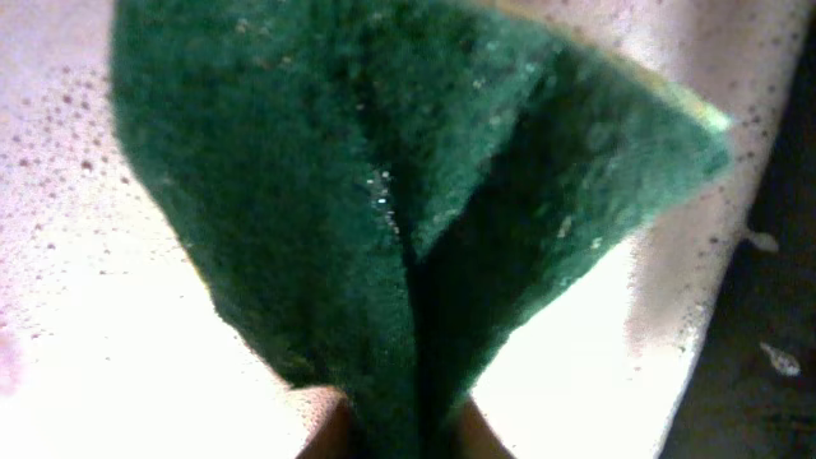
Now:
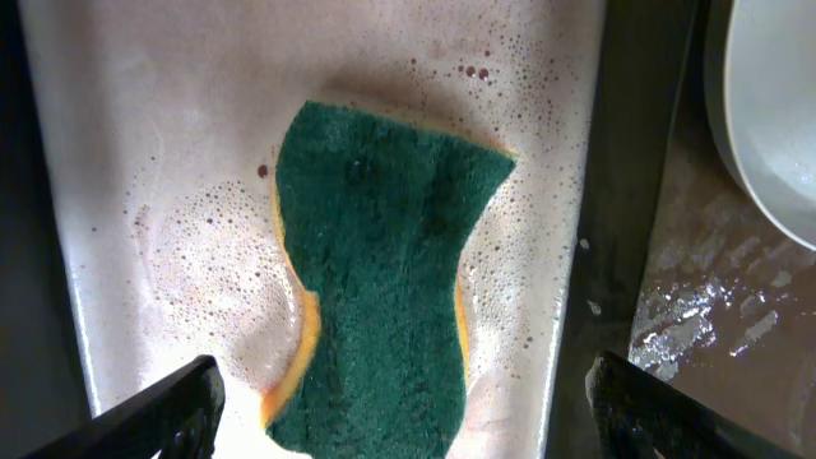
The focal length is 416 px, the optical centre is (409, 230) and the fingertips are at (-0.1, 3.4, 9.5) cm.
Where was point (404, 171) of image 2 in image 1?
[432, 126]
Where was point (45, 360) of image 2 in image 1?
out of view
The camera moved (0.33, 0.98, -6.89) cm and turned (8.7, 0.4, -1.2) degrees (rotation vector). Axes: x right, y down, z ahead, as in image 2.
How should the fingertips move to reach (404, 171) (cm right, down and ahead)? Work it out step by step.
Match in image 1: (432, 126)
Lens distortion: small
Corrected for the turn = (432, 126) rotated by (-8.7, -0.4, 1.2) degrees = (430, 192)
Parallax in x = 430 - 404 = 26 px
Pixels from centre = 430 - 409 = 21 px
Depth = (focal length × move right - pixels from centre × move ahead) / parallax = (416 × 0.33 - 21 × (-6.89)) / 26 = (137.28 - (-144.69)) / 26 = 281.97 / 26 = 10.8 cm
Right of the camera = (x - centre x) × depth / focal length = (404 - 409) × 10.8 / 416 = -0.1 cm
Down from the camera = (y - centre y) × depth / focal length = (171 - 230) × 10.8 / 416 = -1.5 cm
Offset = (right, down, depth) - fingertips = (-0.1, -1.5, 10.8) - (-0.1, 3.4, 9.5) = (0.0, -4.9, 1.3) cm
Between the fingers? no
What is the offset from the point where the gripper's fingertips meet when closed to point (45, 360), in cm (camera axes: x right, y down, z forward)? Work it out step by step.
Match in image 1: out of view, so can't triangulate
Depth by eye ≈ 13.9 cm
Right of the camera = (x - centre x) × depth / focal length = (45 - 409) × 13.9 / 416 = -12.2 cm
Down from the camera = (y - centre y) × depth / focal length = (360 - 230) × 13.9 / 416 = 4.3 cm
Offset = (right, down, depth) - fingertips = (-12.2, 4.3, 13.9) - (-0.1, 3.4, 9.5) = (-12.1, 0.9, 4.4) cm
Between the fingers? no
